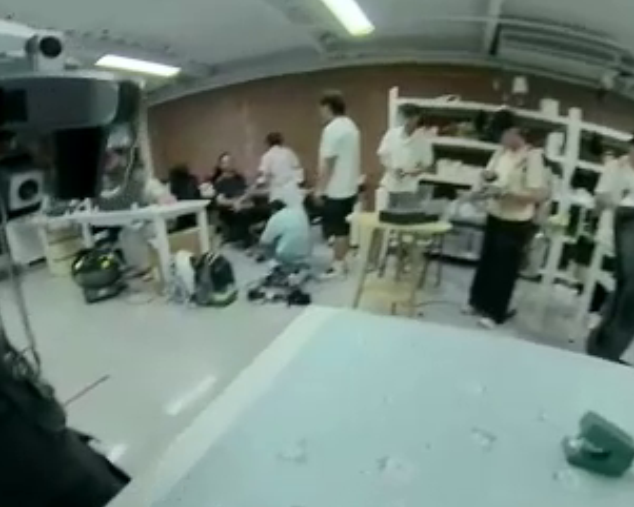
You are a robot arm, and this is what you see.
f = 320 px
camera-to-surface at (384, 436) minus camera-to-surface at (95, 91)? 0.3 feet
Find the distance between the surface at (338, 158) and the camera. 9.6 feet
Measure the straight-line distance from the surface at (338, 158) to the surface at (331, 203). 1.3 feet
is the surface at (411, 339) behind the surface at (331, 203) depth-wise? No
